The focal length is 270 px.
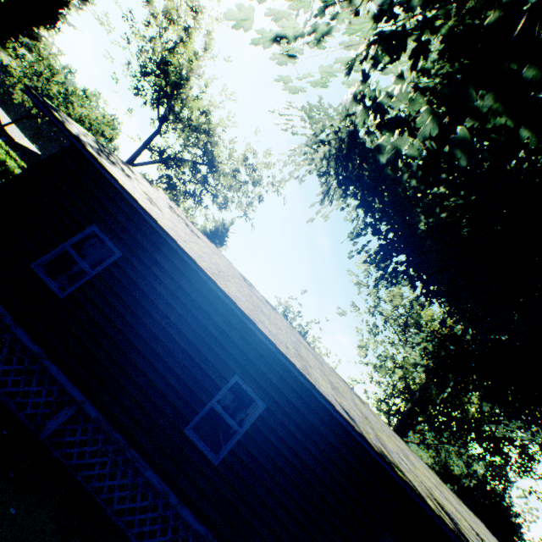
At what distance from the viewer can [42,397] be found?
558 cm

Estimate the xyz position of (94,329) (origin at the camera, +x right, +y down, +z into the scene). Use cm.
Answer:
(-393, 129, 603)

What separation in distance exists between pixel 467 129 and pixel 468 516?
42.5 ft

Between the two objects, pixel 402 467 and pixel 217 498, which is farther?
pixel 402 467

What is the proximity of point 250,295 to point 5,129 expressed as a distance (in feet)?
292

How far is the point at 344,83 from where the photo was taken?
7.86 meters

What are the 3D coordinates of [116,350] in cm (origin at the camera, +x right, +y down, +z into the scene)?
(-343, 176, 602)

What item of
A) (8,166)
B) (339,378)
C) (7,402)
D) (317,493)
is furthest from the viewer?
(8,166)

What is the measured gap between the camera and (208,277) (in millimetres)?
5629

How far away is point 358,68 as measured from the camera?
7.16 m

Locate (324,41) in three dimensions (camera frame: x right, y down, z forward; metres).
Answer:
(1.20, -5.10, 6.04)

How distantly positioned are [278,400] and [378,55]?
818 centimetres

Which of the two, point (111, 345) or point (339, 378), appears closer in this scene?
point (111, 345)

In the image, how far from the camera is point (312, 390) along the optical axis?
555cm

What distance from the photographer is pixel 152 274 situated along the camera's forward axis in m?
6.62

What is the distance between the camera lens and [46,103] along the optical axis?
5844 millimetres

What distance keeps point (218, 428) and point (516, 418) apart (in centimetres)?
1308

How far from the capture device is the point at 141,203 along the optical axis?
565 cm

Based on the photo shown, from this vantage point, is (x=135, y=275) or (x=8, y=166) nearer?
(x=135, y=275)

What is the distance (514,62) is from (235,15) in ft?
16.1

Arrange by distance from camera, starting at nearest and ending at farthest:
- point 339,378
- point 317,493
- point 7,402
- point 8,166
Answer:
point 7,402, point 317,493, point 339,378, point 8,166

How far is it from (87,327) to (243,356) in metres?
3.55

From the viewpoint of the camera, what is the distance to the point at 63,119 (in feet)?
19.9
